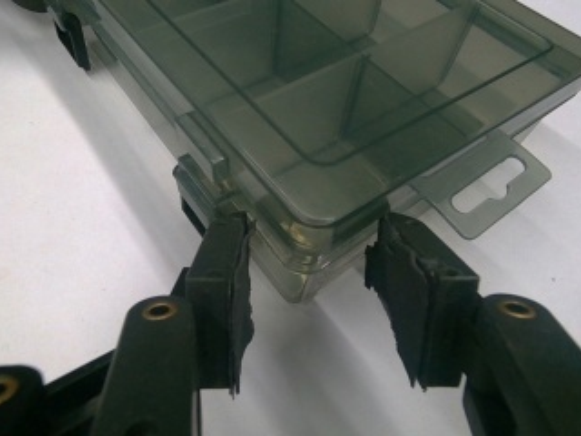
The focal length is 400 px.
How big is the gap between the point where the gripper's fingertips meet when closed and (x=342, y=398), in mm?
47

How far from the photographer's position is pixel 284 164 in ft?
0.278

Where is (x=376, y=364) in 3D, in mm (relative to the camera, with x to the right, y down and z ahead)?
(26, 44, 121)

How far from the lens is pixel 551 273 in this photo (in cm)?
14.4

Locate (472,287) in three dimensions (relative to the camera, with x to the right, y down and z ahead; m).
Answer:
(0.031, 0.012, 0.068)

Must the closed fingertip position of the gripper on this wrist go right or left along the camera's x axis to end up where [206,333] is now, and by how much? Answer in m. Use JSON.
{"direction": "left", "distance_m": 0.020}

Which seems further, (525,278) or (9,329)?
(525,278)

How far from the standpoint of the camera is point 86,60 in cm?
17.2

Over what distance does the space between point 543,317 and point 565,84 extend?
0.085 m

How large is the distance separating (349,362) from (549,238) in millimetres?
94

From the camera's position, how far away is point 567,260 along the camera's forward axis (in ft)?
0.484

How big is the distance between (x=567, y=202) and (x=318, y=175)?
5.22 inches

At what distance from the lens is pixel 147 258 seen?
132mm

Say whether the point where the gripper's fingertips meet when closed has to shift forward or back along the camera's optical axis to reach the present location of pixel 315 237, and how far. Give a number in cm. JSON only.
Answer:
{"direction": "back", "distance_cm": 3.3}

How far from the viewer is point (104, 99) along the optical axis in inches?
6.71

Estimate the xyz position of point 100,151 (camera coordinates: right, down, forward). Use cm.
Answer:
(-7.6, -2.6, 15.4)

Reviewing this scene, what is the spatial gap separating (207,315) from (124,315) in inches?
2.62

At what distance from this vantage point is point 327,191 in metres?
0.082

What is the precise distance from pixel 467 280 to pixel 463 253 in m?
0.083

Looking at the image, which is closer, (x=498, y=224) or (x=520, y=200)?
(x=520, y=200)

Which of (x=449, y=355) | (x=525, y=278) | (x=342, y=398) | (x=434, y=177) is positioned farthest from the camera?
(x=525, y=278)

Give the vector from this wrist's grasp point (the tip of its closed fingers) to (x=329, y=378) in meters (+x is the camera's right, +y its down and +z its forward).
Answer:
(0.006, 0.041, 0.004)

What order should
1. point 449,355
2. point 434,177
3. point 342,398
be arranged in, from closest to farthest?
point 449,355 → point 434,177 → point 342,398

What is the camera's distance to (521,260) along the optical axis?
0.146 m

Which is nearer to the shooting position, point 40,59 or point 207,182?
point 207,182

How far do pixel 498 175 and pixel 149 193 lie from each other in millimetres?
140

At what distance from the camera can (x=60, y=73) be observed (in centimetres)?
17.7
